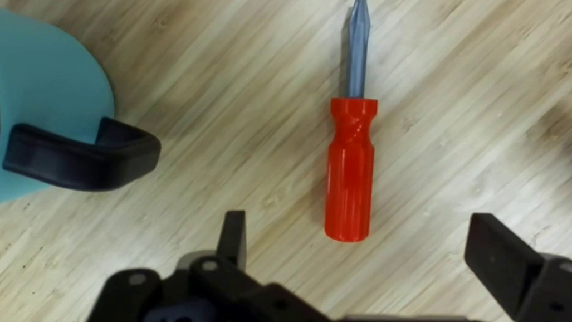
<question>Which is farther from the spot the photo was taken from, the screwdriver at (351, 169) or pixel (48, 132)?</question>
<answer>The screwdriver at (351, 169)</answer>
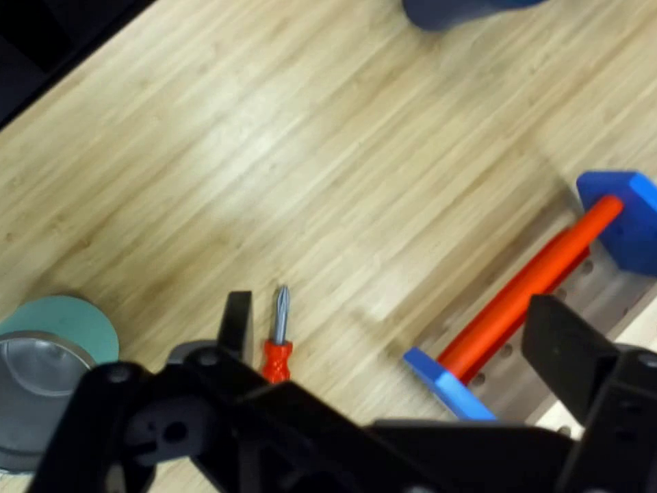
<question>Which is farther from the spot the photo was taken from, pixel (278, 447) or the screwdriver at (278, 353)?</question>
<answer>The screwdriver at (278, 353)</answer>
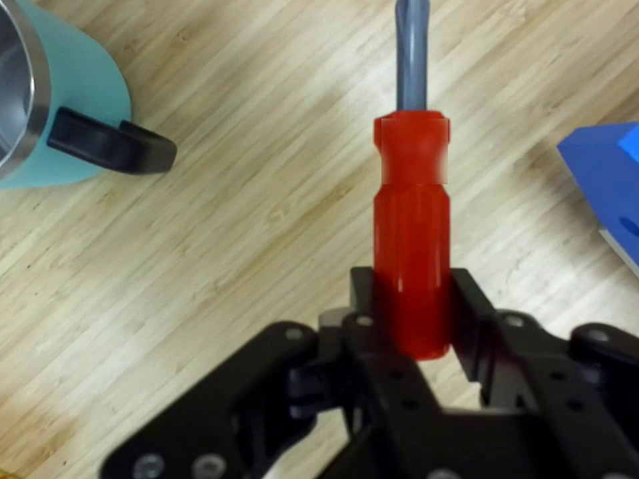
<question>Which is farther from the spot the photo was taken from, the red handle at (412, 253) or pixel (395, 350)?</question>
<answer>The red handle at (412, 253)</answer>
